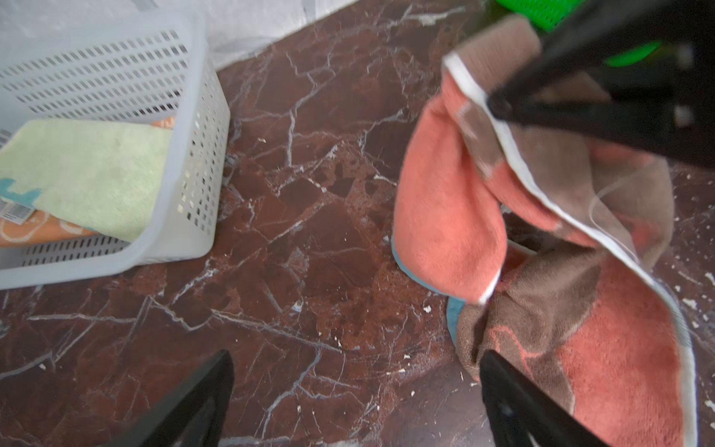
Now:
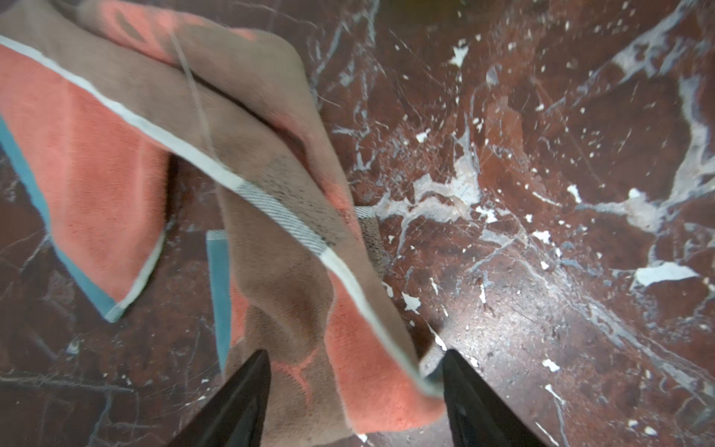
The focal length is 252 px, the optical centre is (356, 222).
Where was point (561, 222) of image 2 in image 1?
[705, 297]
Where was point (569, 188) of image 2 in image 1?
[708, 274]
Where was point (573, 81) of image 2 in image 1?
[699, 209]
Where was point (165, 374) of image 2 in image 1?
[373, 344]
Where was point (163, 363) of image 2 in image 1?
[372, 335]
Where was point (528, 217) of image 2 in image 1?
[679, 288]
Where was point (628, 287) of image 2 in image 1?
out of view
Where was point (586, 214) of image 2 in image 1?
out of view
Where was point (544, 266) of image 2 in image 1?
[697, 326]
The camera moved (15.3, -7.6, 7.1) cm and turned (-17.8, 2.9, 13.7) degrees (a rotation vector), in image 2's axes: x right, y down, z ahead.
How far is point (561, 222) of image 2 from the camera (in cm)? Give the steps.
Match in image 1: (705, 297)
Lens distortion: small
With the camera's turn undone = (705, 297) rotated by (17.8, -2.9, -13.7) degrees = (671, 138)
Disparity in x = 671 - 561 = 110 px
Pixels from centre = 671 - 356 = 315 px
Depth = (focal length · move right - pixels from centre · move ahead) / disparity = (252 · 15.3 - 315 · 7.1) / 110 = (3855.6 - 2236.5) / 110 = 1619.1 / 110 = 14.7 cm
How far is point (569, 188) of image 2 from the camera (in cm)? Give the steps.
Match in image 1: (708, 274)
Lens distortion: small
With the camera's turn undone = (708, 274) rotated by (17.8, -2.9, -13.7) degrees = (677, 114)
Disparity in x = 677 - 569 = 108 px
Pixels from centre = 677 - 356 = 321 px
Depth = (focal length · move right - pixels from centre · move ahead) / disparity = (252 · 15.3 - 321 · 7.1) / 108 = (3855.6 - 2279.1) / 108 = 1576.5 / 108 = 14.6 cm
